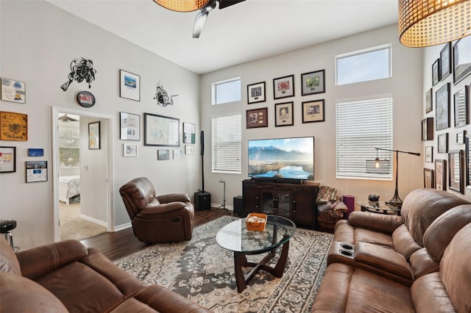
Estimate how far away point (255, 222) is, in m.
2.553
